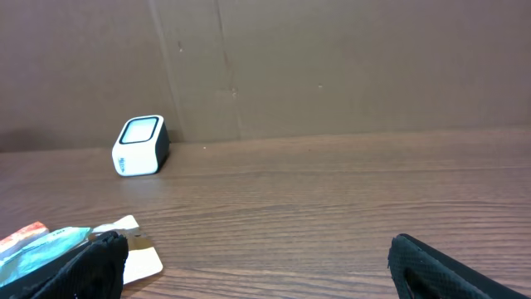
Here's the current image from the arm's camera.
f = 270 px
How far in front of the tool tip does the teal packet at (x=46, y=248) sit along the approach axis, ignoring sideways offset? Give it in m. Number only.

0.160

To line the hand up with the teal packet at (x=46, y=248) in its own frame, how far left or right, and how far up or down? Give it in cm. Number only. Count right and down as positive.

[-25.2, 16.3]

